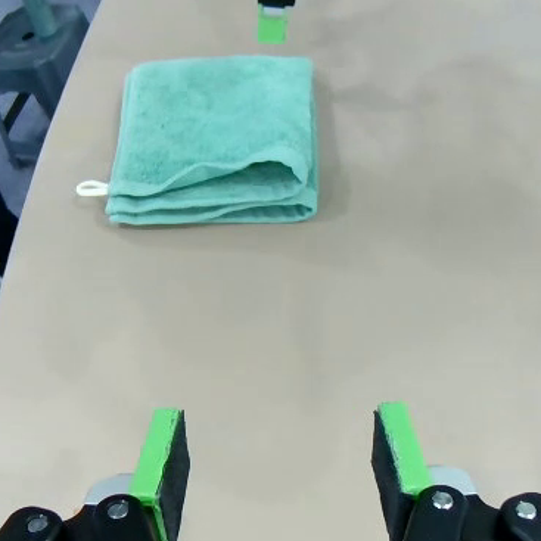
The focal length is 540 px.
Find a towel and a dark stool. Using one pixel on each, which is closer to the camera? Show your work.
Towel: at (215, 136), depth ≈ 44.4 cm
Dark stool: at (31, 50), depth ≈ 115.9 cm
Compare the depths: 44.4 < 115.9
Closer to the camera: towel
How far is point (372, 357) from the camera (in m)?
0.383
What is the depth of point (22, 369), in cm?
37.7
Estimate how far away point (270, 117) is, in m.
0.451
